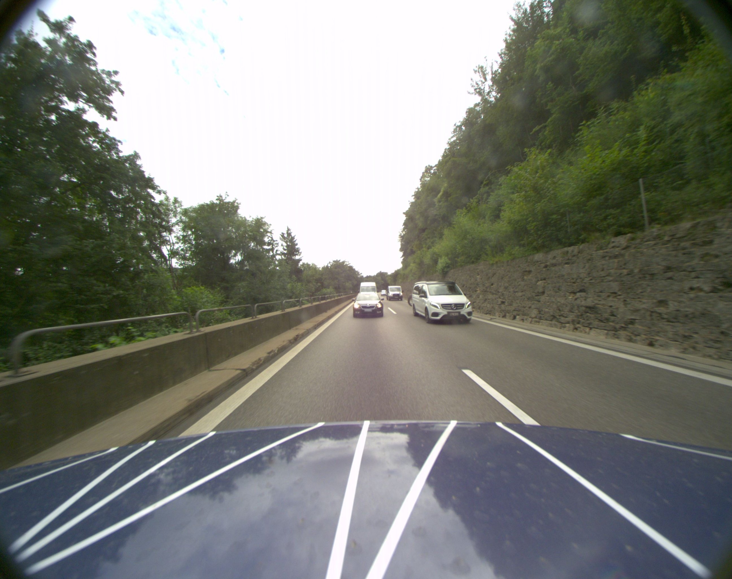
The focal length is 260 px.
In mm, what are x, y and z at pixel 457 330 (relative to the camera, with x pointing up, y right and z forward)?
(-1463, 3450, 9809)

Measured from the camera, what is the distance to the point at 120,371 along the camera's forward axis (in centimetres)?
314

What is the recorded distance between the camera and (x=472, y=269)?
1737cm

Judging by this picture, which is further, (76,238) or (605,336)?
(76,238)

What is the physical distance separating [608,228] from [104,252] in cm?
1589

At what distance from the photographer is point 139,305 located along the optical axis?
932cm

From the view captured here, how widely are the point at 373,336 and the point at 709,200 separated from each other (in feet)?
30.4

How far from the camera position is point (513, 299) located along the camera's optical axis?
37.9 ft

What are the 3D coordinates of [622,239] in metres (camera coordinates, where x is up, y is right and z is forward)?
(1.50, 7.24, 7.28)

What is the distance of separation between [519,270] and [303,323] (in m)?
10.1

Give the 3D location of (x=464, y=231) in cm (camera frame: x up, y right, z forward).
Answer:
(471, 744, 1980)

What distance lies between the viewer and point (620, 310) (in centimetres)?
662

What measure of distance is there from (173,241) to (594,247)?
1116 inches

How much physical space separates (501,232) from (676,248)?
930 cm

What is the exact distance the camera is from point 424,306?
42.2ft

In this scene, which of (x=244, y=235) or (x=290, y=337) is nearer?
(x=290, y=337)

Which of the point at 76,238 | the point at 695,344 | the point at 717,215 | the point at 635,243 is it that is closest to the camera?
the point at 695,344

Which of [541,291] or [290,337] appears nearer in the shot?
[290,337]

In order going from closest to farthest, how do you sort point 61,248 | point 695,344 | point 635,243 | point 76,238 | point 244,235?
point 695,344
point 635,243
point 61,248
point 76,238
point 244,235

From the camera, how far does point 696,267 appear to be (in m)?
5.26

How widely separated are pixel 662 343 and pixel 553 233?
6.17 metres

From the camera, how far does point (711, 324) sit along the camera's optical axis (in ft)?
15.7

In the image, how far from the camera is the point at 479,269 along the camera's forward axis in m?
16.0
